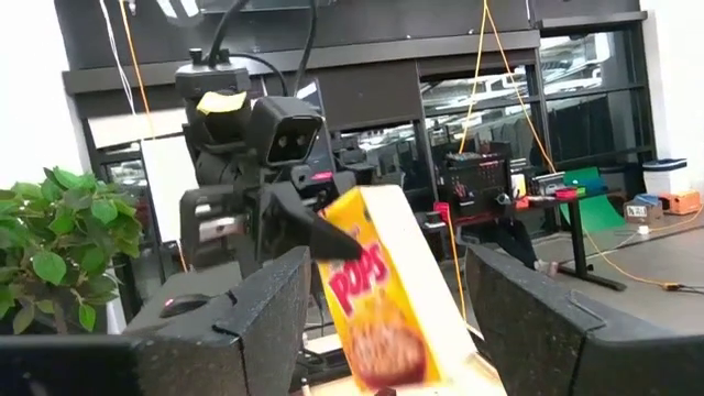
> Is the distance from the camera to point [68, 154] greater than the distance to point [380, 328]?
Yes
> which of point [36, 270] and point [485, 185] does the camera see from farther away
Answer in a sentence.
Measured from the camera, the farther of point [36, 270] and point [485, 185] is point [485, 185].
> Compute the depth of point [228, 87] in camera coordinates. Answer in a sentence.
From where the picture was taken, point [228, 87] is about 30.2 cm away.
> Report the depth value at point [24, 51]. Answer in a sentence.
Point [24, 51] sits 265.9 cm from the camera.
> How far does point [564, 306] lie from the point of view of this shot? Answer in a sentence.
The distance between the lens and point [564, 306] is 6.7 cm.
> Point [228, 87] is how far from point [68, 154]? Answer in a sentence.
The actual distance between point [68, 154] and point [228, 87] is close to 350.4 cm.
